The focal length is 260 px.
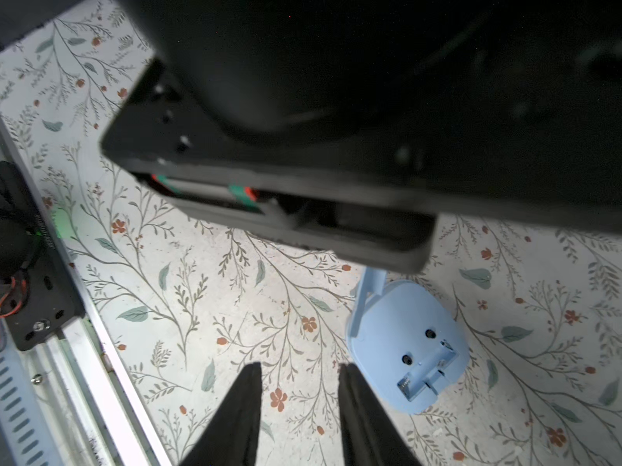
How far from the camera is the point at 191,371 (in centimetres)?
26.9

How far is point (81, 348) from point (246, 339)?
17.6 cm

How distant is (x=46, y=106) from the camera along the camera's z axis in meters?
0.315

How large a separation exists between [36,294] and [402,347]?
37.9 cm

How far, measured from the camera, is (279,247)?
0.287 m

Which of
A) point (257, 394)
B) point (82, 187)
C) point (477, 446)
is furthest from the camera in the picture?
point (82, 187)

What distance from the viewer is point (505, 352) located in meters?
0.274

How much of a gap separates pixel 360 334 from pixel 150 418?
0.746 ft

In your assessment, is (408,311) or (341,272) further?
(341,272)

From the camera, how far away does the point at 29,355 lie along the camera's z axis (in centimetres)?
26.9

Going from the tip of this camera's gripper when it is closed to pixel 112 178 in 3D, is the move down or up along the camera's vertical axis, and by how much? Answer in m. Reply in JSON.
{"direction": "up", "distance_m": 0.110}

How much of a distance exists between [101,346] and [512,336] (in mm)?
430

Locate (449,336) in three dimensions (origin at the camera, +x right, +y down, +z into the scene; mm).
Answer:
(123, 85, 238)

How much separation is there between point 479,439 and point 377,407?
0.278m

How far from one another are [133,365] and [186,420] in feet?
0.253

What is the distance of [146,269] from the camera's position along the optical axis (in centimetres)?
28.5

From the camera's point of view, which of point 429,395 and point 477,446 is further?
point 477,446

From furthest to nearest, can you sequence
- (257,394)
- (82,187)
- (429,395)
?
(82,187) > (429,395) > (257,394)

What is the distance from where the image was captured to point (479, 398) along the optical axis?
26.7 centimetres

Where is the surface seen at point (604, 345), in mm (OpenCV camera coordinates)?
(295, 106, 275)

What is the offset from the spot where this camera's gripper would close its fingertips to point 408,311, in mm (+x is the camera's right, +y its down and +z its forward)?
(91, 17, 146)

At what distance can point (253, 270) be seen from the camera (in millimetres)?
285

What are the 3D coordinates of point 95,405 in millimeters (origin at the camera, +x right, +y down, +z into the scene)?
(-221, 165, 263)

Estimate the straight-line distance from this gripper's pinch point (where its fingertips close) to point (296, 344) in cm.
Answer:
18.8

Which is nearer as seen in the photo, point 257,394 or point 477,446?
point 257,394

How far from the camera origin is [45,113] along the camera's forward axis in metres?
0.313

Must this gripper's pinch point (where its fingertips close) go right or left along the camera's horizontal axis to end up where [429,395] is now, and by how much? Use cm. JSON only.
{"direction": "right", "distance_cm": 10.4}
